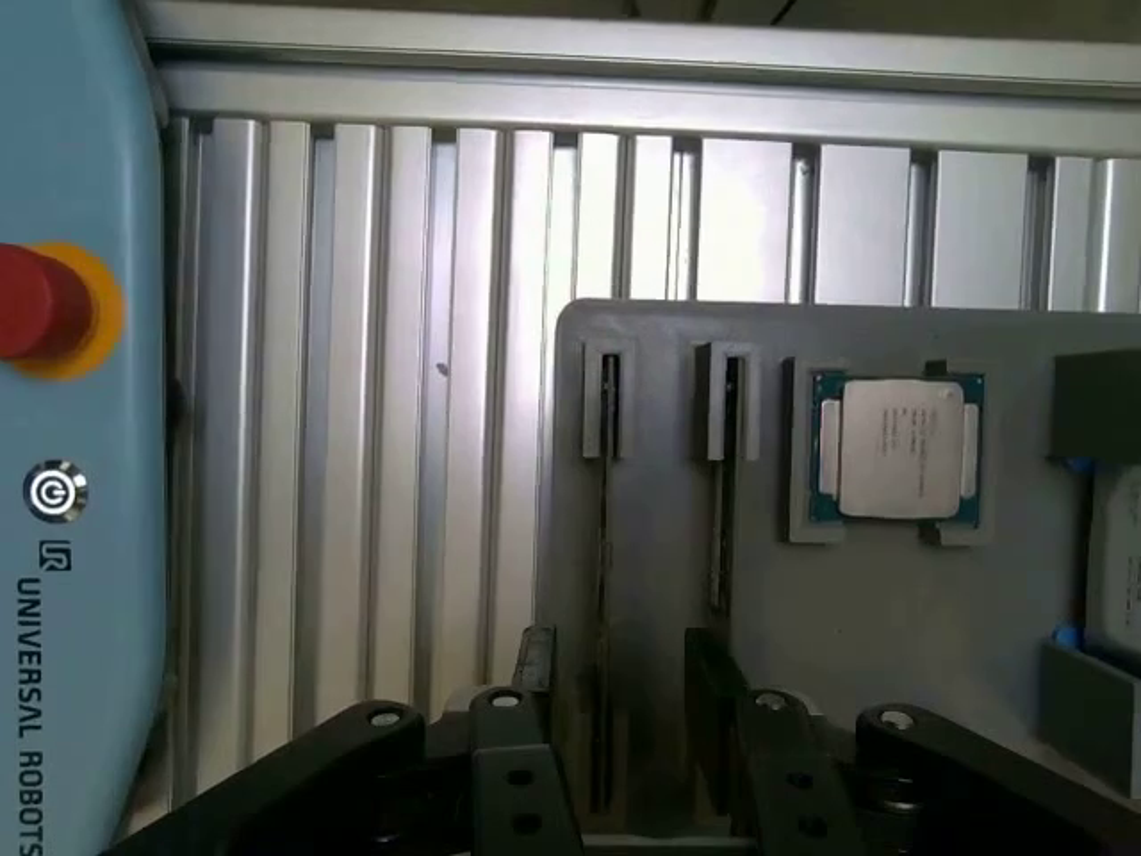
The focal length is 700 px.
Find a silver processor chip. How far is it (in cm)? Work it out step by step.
Location: (901, 428)
Edge pixels: (901, 380), (901, 518)
Size in pixels = 518 - 380 = 138 px
Actual size ≈ 4.2 cm
Depth = focal length × actual size / size in pixels = 700 × 4.2 / 138 = 21.3 cm
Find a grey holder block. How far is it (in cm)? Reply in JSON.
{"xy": [1091, 699], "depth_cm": 20.6}
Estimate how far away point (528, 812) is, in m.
0.078
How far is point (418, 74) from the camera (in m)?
0.241
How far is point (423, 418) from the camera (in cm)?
23.9
